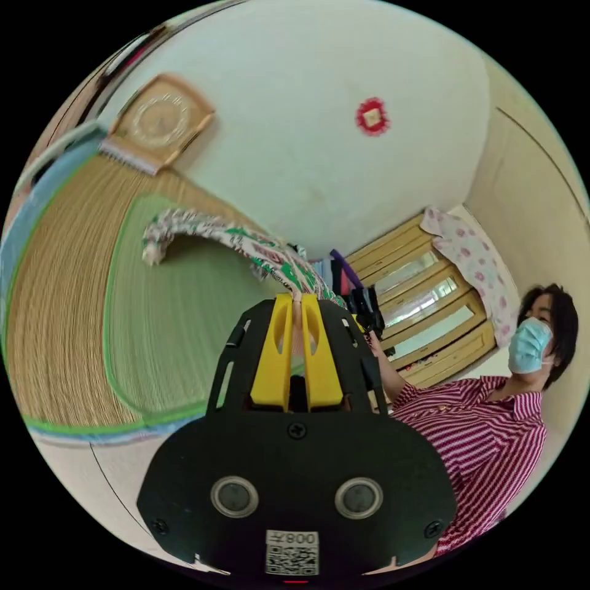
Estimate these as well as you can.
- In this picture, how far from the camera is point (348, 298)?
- 4.7 feet.
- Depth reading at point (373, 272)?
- 6.3 feet.
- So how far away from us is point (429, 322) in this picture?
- 5.0 feet.
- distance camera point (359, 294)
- 4.7 feet.
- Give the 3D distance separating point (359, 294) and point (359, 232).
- 2.5 feet.
